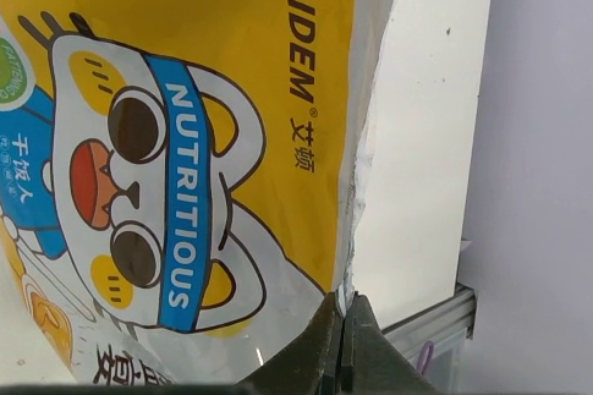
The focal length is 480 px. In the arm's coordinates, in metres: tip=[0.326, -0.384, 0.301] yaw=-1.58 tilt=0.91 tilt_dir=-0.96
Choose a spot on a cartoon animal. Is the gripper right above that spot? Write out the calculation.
Cartoon animal: pixel (114, 177)
Going straight down, the gripper lands at: (273, 267)
Offset right in the picture ≈ -0.028 m
Offset up in the picture ≈ 0.028 m
Picture right, in the arm's axes = (cos(yaw), sin(yaw)) = (cos(-1.58), sin(-1.58)) = (-0.009, -1.000)
Picture up, in the arm's axes = (-sin(yaw), cos(yaw)) = (1.000, -0.009)
Move = offset right × picture right + offset up × picture up = -0.028 × (-0.009, -1.000) + 0.028 × (1.000, -0.009) = (0.028, 0.028) m
Target = tip + move = (0.326, -0.384) + (0.028, 0.028) = (0.354, -0.356) m
Distance to move = √(0.028² + 0.028²) = 0.040 m
Lined up (within 0.02 m)? 0.040 ≥ 0.02, so no
